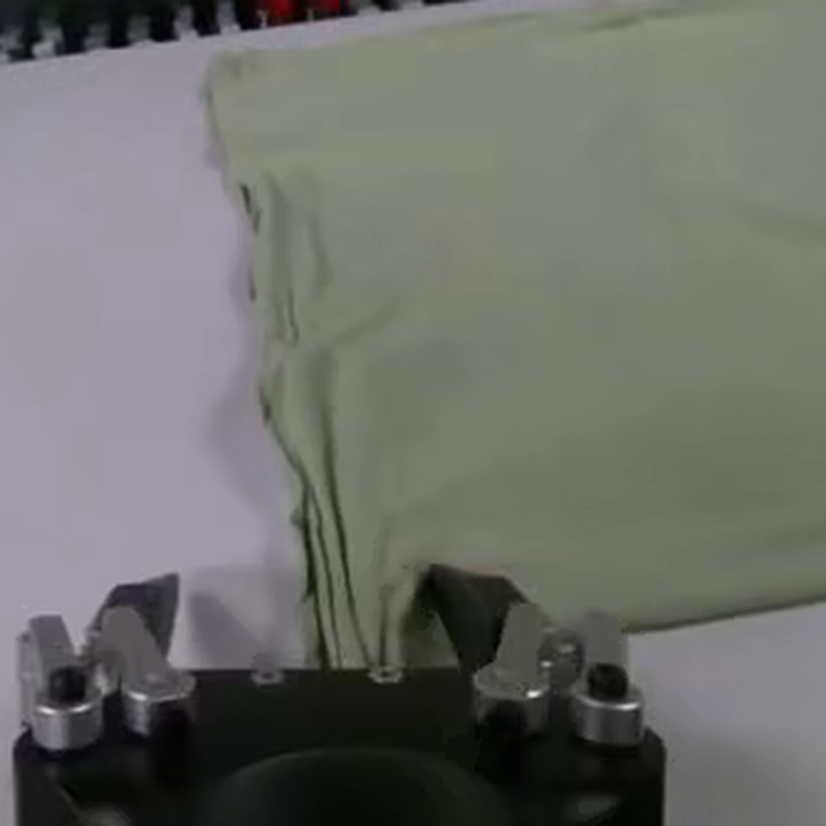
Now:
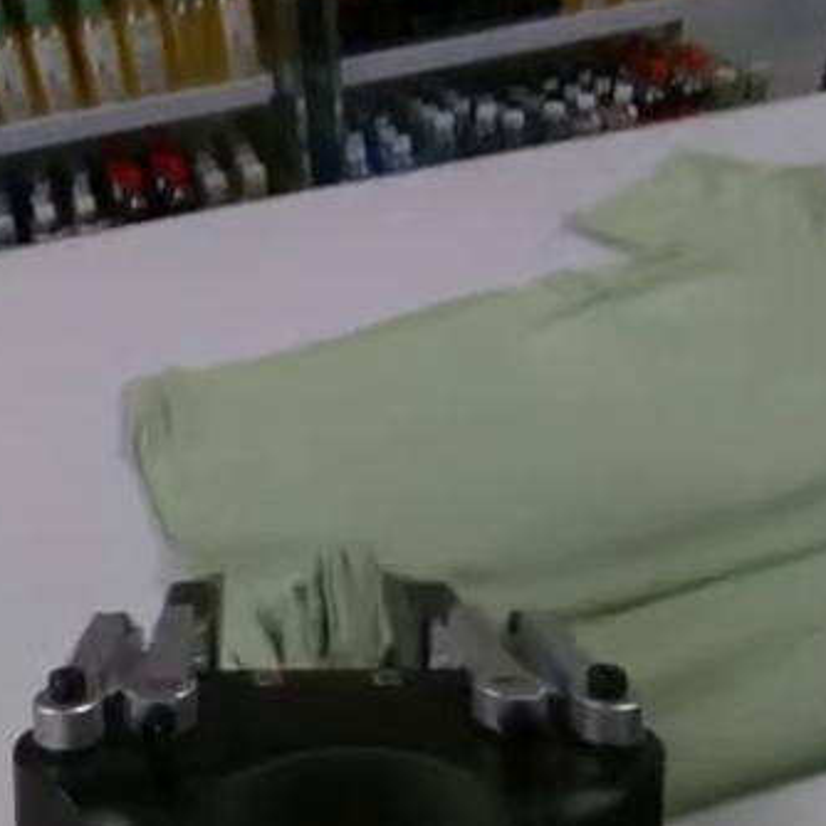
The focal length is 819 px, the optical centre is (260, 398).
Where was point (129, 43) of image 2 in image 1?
out of view
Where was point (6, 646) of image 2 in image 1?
[242, 394]
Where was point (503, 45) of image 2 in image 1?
out of view
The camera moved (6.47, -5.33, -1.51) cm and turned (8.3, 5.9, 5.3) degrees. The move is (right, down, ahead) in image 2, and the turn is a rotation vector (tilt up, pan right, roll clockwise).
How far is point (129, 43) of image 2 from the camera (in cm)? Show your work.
Same point in image 1: out of view, so can't triangulate
Depth ≈ 125.0 cm
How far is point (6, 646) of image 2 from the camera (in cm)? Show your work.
Same point in image 1: (242, 394)
Lens distortion: small
Corrected for the turn = (242, 394) rotated by (-8.3, -5.9, -5.3) degrees = (162, 519)
Disparity in x = 162 - 6 = 156 px
Pixels from centre = 162 - 260 = -98 px
Depth = (focal length × move right - pixels from centre × move ahead) / disparity = (819 × 6.47 - (-98) × (-1.51)) / 156 = (5298.93 - 147.98) / 156 = 5150.95 / 156 = 33.0 cm
